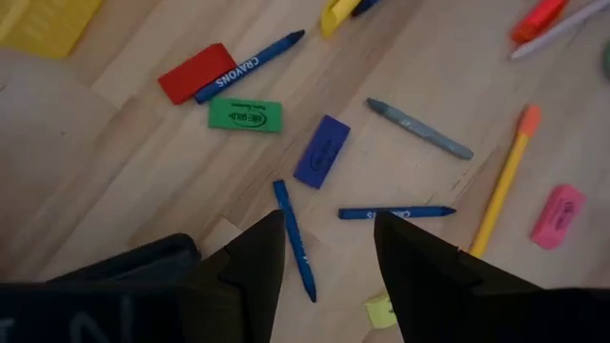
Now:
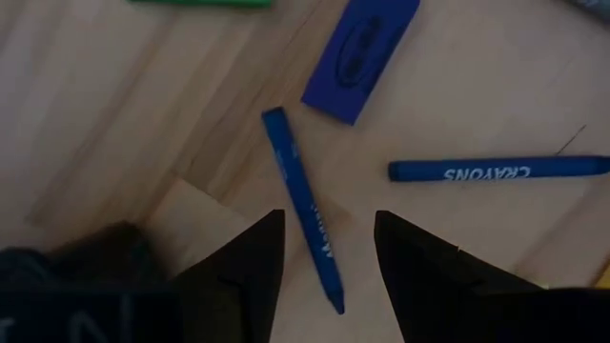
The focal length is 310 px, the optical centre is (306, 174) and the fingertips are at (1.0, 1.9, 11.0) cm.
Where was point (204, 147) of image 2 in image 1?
[238, 201]
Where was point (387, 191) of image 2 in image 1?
[337, 225]
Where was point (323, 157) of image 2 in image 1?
[303, 207]
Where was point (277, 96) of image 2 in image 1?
[280, 175]
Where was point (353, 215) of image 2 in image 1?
[320, 240]
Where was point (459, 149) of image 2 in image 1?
[374, 202]
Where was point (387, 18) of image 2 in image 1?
[334, 140]
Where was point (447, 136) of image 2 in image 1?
[368, 195]
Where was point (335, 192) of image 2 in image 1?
[309, 226]
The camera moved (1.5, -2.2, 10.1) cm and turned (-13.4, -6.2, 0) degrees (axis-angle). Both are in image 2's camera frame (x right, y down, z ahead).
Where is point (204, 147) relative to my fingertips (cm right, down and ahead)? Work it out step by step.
In image 1: (238, 201)
Lens distortion: small
Corrected for the turn = (238, 201) rotated by (13.4, 6.2, 0) degrees = (272, 128)
Shift in x = 272 − 204 = 68 px
Pixels from centre = 272 − 306 = -34 px
Depth = (focal length × move right − pixels from centre × move ahead) ÷ shift = (310 × 1.5 − (-34) × 10.1) ÷ 68 = (465 − (-343.4)) ÷ 68 = 808.4 ÷ 68 = 11.9 cm
Right of the camera = (x − centre x) × depth ÷ focal length = (204 − 306) × 11.9 ÷ 310 = -3.9 cm
Down from the camera = (y − centre y) × depth ÷ focal length = (147 − 174) × 11.9 ÷ 310 = -1.0 cm
Offset = (right, down, depth) − fingertips = (-3.9, -1.0, 11.9) − (1.0, 1.9, 11.0) = (-4.9, -2.9, 0.9) cm
Between the fingers? no
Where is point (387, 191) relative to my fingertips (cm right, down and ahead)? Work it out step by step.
In image 1: (337, 225)
Lens distortion: small
Corrected for the turn = (337, 225) rotated by (13.4, 6.2, 0) degrees = (371, 152)
Shift in y = 152 − 191 = -39 px
Pixels from centre = 152 − 174 = -22 px
Depth = (focal length × move down − pixels from centre × move ahead) ÷ shift = (310 × (-2.2) − (-22) × 10.1) ÷ (-39) = (-682 − (-222.2)) ÷ (-39) = -459.8 ÷ (-39) = 11.8 cm
Right of the camera = (x − centre x) × depth ÷ focal length = (387 − 306) × 11.8 ÷ 310 = 3.1 cm
Down from the camera = (y − centre y) × depth ÷ focal length = (191 − 174) × 11.8 ÷ 310 = 0.6 cm
Offset = (right, down, depth) − fingertips = (3.1, 0.6, 11.8) − (1.0, 1.9, 11.0) = (2.1, -1.3, 0.8) cm
Between the fingers? maybe
